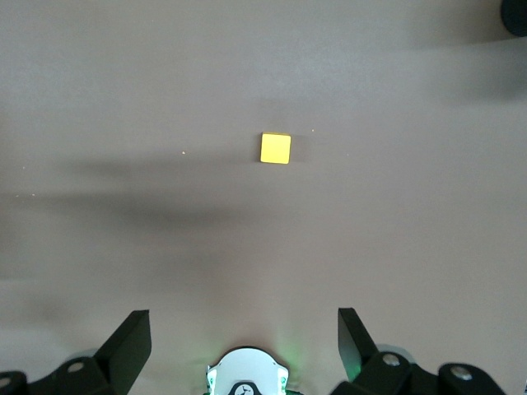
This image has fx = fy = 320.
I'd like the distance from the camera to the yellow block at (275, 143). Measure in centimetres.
56.4
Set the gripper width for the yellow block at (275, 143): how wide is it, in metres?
0.048
